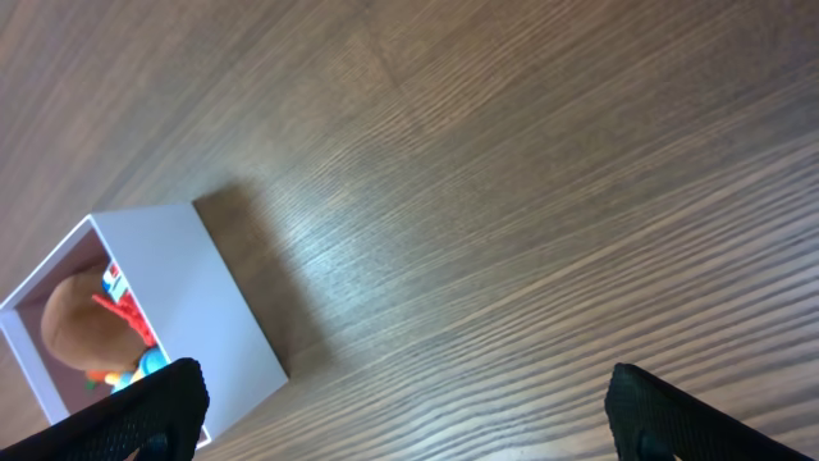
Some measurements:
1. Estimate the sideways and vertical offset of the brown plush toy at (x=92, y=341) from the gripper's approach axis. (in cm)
It's 27.1 centimetres left and 16.4 centimetres down in the gripper's frame.
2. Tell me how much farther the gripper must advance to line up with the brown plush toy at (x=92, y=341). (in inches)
The brown plush toy at (x=92, y=341): 8.2 inches.
